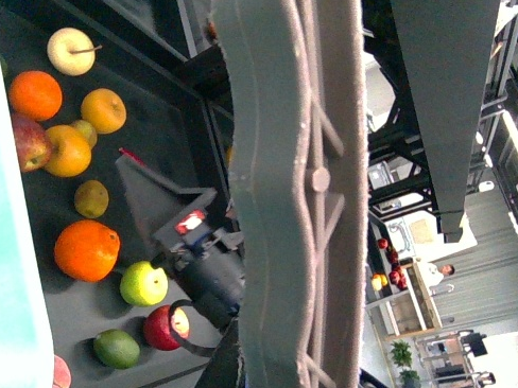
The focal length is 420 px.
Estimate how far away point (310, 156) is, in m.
0.063
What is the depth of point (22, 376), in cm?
22.7
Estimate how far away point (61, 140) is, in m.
0.645
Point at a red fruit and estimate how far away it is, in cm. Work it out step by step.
Location: (33, 146)
Edges: (28, 118), (38, 168)
Size in pixels = √((38 - 28)² + (168 - 118)²) = 51 px
Actual size ≈ 7.1 cm
Distance = focal length · actual size / size in pixels = 420 · 7.1 / 51 = 58.5 cm
